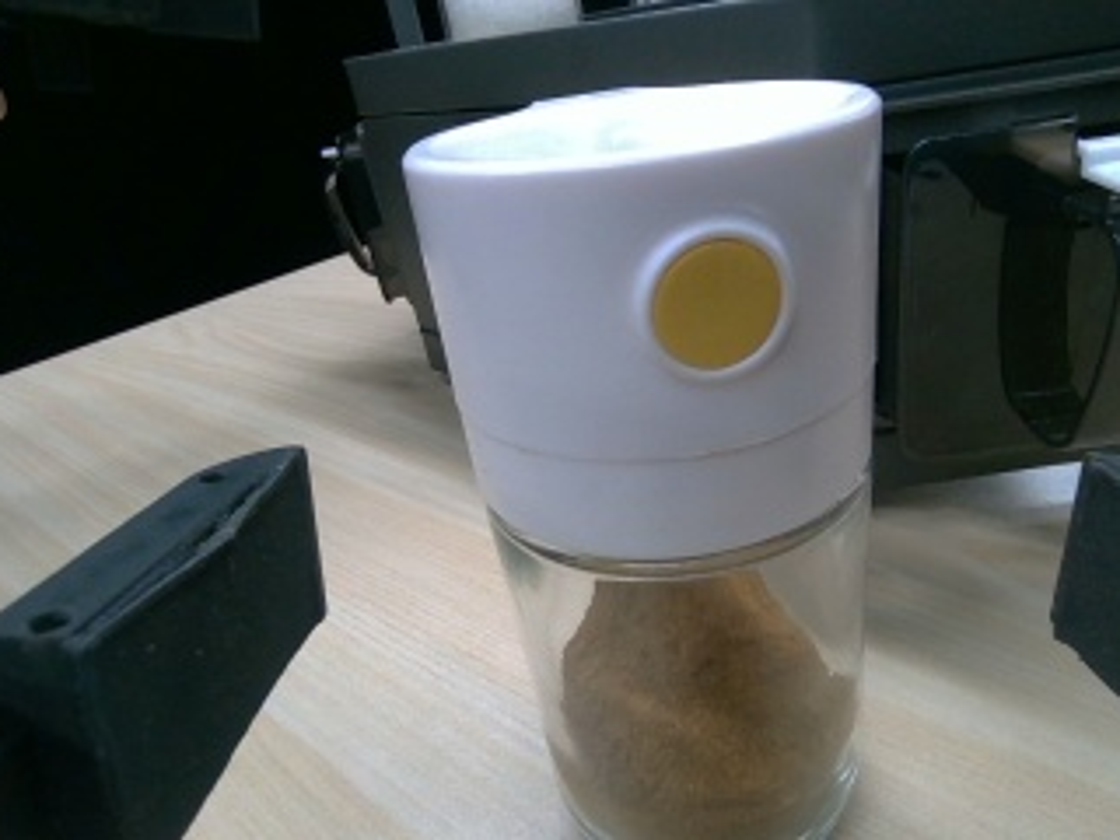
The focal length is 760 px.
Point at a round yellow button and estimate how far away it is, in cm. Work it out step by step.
Location: (719, 302)
Endpoints: (652, 304), (782, 304)
Apparent size = 782 - 652 = 130 px
Physical size ≈ 1.4 cm
Distance = focal length * physical size / apparent size = 760 * 1.4 / 130 = 8.2 cm
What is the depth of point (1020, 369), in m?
0.172
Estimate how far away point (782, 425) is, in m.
0.087
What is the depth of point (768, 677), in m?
0.108
